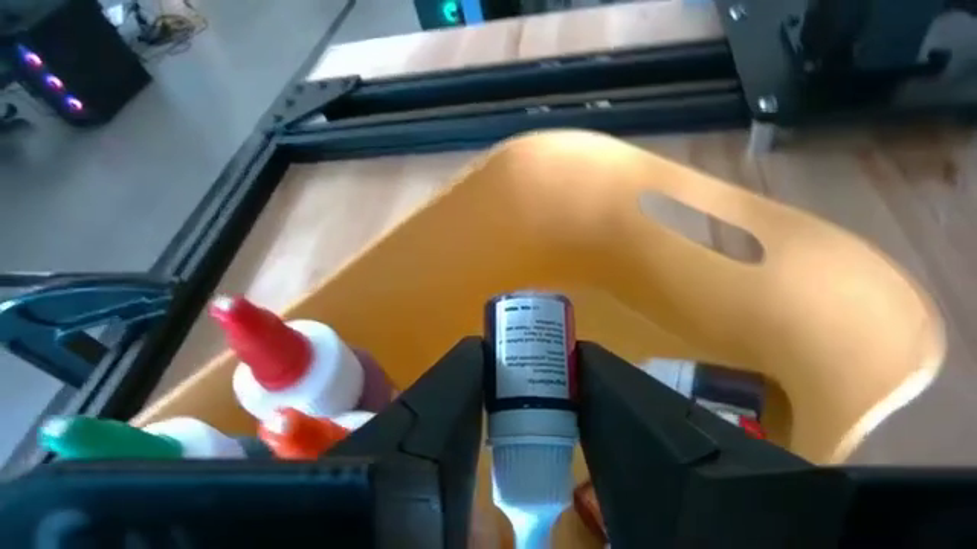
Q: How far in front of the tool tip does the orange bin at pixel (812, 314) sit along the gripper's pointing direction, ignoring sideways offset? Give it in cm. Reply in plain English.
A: 3.6 centimeters along the approach axis.
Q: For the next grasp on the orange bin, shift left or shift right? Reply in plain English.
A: Right!
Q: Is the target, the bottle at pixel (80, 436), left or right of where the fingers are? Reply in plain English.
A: Left.
